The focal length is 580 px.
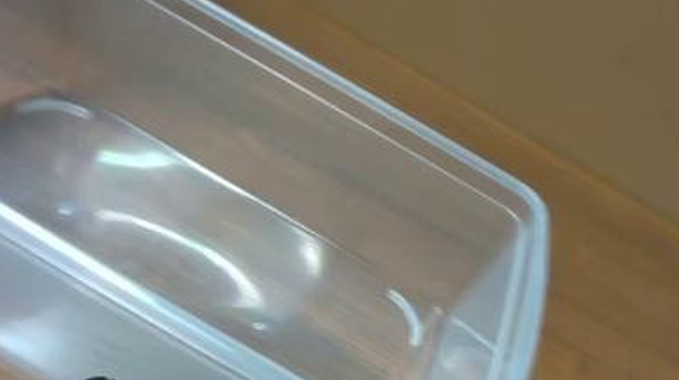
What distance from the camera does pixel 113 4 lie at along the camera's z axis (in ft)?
1.217

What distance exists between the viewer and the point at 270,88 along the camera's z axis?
35.4 centimetres

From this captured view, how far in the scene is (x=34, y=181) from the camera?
0.326 metres

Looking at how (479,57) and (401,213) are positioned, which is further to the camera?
(479,57)

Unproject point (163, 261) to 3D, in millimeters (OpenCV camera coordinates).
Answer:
(-91, 38, 314)

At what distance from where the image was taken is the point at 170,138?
1.290 feet

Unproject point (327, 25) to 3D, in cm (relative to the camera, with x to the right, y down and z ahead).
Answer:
(-1.1, -17.6, 63.1)

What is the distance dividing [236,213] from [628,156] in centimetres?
42.5

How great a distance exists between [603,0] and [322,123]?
0.339m

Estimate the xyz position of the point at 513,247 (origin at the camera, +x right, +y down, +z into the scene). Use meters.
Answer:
(0.092, 0.030, 0.296)

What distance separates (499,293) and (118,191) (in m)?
0.217

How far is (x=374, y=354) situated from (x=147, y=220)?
0.145m

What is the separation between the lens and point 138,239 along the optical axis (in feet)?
1.050

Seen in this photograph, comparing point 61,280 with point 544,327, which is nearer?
point 61,280

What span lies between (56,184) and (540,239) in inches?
10.12

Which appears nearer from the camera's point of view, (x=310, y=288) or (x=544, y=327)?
(x=310, y=288)

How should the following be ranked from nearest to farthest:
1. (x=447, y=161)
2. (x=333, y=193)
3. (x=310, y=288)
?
1. (x=447, y=161)
2. (x=310, y=288)
3. (x=333, y=193)

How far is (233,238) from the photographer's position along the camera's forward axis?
345 mm

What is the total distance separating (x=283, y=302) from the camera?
1.053 ft

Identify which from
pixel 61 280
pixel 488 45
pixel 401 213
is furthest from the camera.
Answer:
pixel 488 45

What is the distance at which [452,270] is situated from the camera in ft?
1.182

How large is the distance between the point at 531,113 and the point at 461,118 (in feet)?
0.270

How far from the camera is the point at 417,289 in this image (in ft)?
1.195
